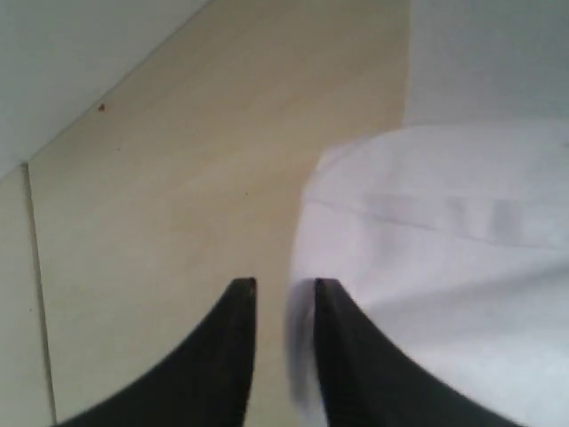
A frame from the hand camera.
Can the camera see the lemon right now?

No

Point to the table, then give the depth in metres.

<161, 196>, 0.302 meters

